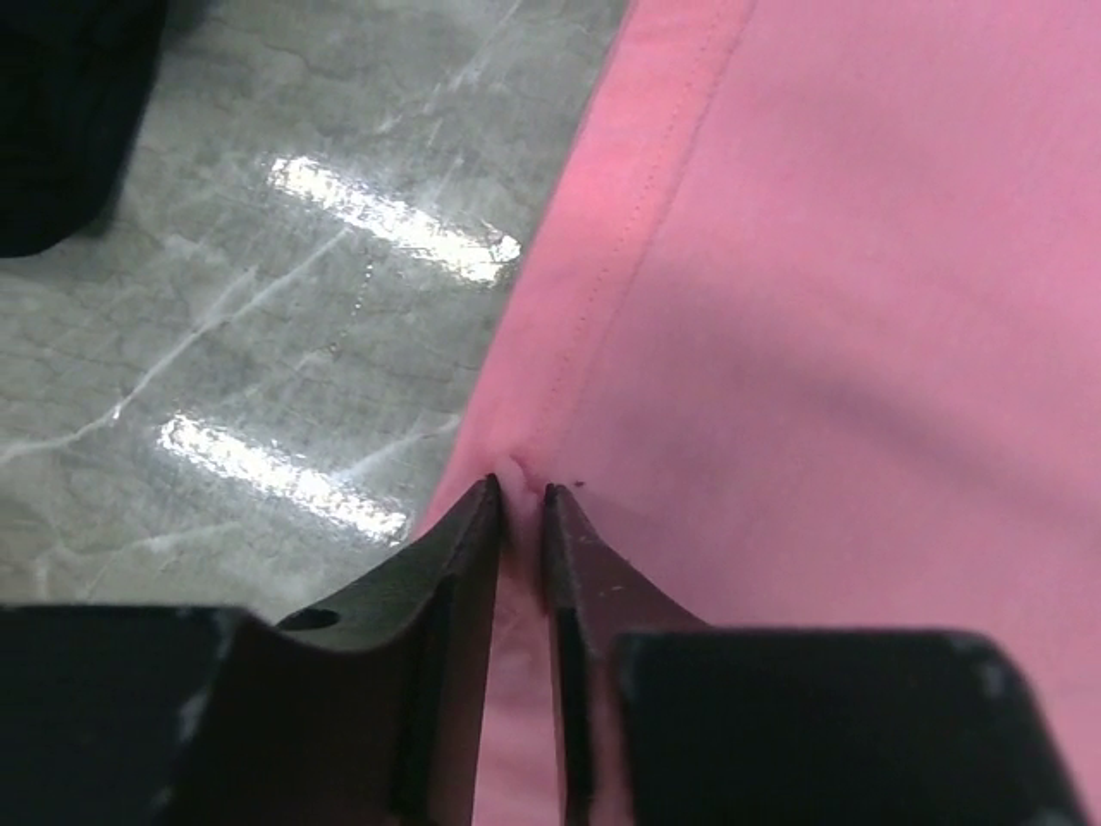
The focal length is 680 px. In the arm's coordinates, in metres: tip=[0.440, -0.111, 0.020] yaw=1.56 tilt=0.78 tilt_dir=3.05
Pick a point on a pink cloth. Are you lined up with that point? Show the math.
Pink cloth: pixel (800, 331)
Going straight down, the gripper lands at: (520, 494)
Offset right in the picture ≈ 0.062 m
Offset up in the picture ≈ 0.038 m
Picture right, in the arm's axes = (cos(yaw), sin(yaw)) = (cos(1.56), sin(1.56)) = (0.011, 1.000)
Picture up, in the arm's axes = (-sin(yaw), cos(yaw)) = (-1.000, 0.011)
Move = offset right × picture right + offset up × picture up = 0.062 × (0.011, 1.000) + 0.038 × (-1.000, 0.011) = (-0.037, 0.062) m
Target = tip + move = (0.440, -0.111) + (-0.037, 0.062) = (0.403, -0.049) m
Distance to move = √((-0.037)² + 0.062²) = 0.072 m
Lined up (within 0.02 m)? 0.072 ≥ 0.02, so no
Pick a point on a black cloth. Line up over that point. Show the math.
Black cloth: pixel (78, 59)
Going straight down, the gripper lands at: (520, 494)
Offset right in the picture ≈ -0.086 m
Offset up in the picture ≈ 0.087 m
Picture right, in the arm's axes = (cos(yaw), sin(yaw)) = (cos(1.56), sin(1.56)) = (0.011, 1.000)
Picture up, in the arm's axes = (-sin(yaw), cos(yaw)) = (-1.000, 0.011)
Move = offset right × picture right + offset up × picture up = -0.086 × (0.011, 1.000) + 0.087 × (-1.000, 0.011) = (-0.088, -0.085) m
Target = tip + move = (0.440, -0.111) + (-0.088, -0.085) = (0.352, -0.196) m
Distance to move = √((-0.088)² + (-0.085)²) = 0.122 m
Lined up before moving (within 0.02 m)? 0.122 ≥ 0.02, so no
